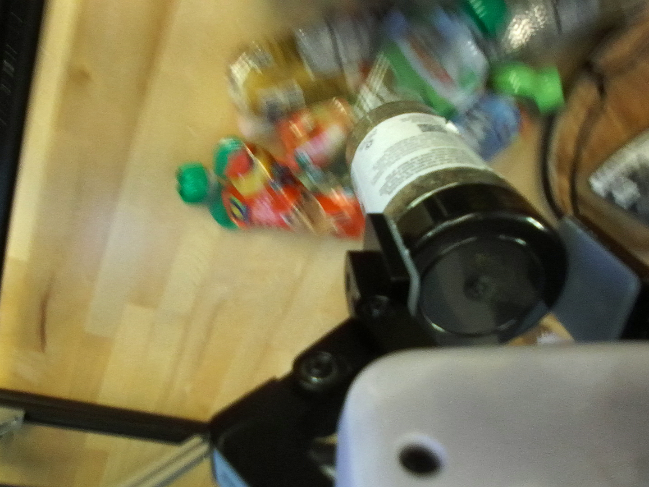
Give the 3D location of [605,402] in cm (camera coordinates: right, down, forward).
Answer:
(4.5, 2.6, 8.0)

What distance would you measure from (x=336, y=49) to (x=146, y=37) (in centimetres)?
12.7

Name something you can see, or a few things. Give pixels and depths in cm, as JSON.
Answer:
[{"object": "black-lidded jar", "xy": [454, 221], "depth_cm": 14.1}]

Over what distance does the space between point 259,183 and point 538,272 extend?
22.9 centimetres

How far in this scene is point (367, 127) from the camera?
0.223 metres

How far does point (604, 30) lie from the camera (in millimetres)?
341

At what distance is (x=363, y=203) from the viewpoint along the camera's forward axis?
0.652ft

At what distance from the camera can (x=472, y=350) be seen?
0.316ft

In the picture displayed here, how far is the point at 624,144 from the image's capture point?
38.0 cm

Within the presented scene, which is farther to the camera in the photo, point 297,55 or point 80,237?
point 80,237

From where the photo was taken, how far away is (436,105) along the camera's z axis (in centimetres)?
31.0

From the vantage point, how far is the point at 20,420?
1.397 feet

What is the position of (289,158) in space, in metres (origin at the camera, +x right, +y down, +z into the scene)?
(-0.025, -0.059, 0.326)

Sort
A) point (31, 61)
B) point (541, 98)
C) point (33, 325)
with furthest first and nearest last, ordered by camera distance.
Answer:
point (33, 325), point (541, 98), point (31, 61)

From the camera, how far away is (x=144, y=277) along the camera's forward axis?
1.306 feet

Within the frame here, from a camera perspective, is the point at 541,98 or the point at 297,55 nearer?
the point at 297,55

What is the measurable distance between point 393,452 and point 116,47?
31.8 centimetres

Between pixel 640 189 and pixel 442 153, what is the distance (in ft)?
0.767
